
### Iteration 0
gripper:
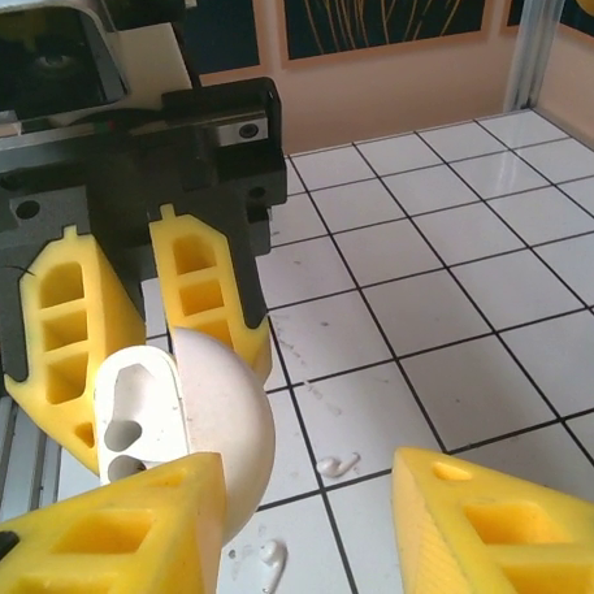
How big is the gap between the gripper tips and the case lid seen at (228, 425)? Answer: Around 1.8 cm to the case lid seen at (228, 425).

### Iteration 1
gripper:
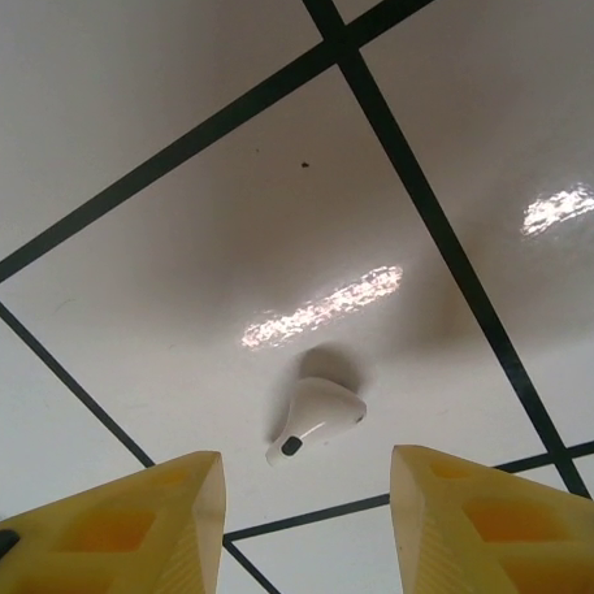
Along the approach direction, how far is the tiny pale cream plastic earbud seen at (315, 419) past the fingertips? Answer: The tiny pale cream plastic earbud seen at (315, 419): 1.8 cm.

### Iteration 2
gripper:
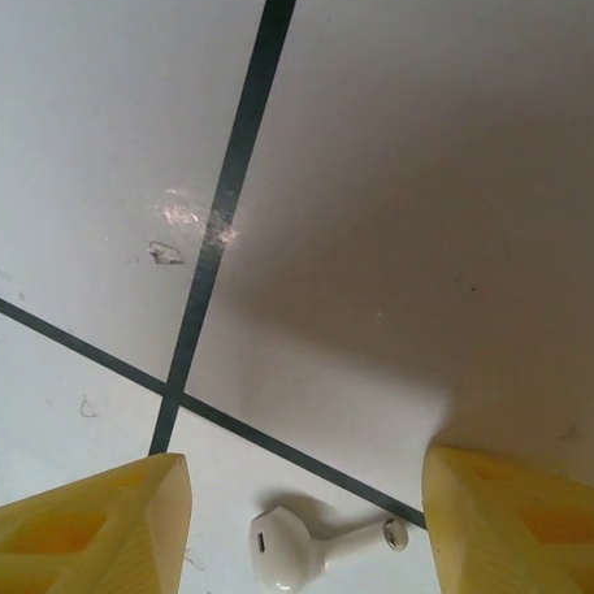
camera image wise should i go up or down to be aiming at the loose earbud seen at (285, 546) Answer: Down, as the camera sees it.
